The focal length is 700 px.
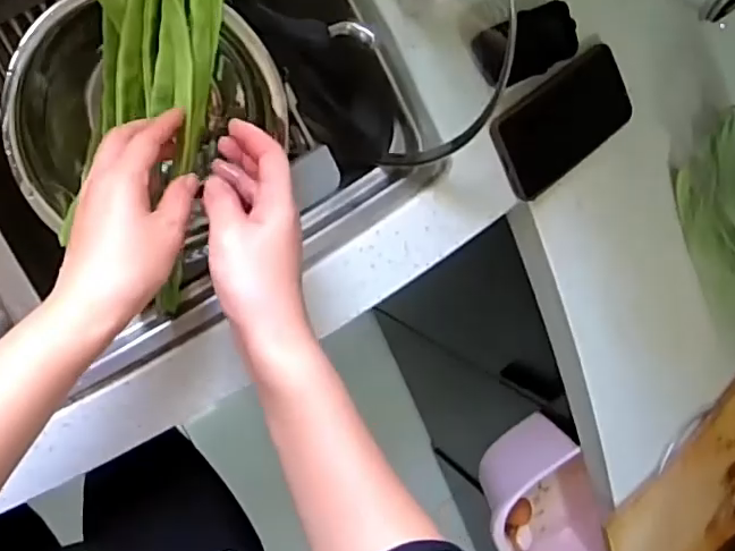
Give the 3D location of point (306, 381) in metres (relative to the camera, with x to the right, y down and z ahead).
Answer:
(-0.031, 0.058, 0.380)

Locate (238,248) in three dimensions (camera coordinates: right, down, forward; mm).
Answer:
(-72, -15, 385)

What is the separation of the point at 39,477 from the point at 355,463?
10.45 inches

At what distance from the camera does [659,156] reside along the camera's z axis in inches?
26.31

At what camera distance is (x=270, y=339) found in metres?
0.38

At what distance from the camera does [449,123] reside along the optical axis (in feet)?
1.88

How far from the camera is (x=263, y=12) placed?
46.5 cm

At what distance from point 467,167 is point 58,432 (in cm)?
38.6

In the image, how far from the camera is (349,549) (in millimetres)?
386

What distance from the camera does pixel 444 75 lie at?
1.835 feet

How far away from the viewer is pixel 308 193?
57.2 centimetres

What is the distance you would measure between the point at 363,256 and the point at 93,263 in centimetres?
25.2

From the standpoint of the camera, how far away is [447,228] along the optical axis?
58.6 cm

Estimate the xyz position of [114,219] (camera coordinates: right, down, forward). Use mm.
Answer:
(-137, -30, 358)

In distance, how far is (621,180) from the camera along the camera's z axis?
654mm
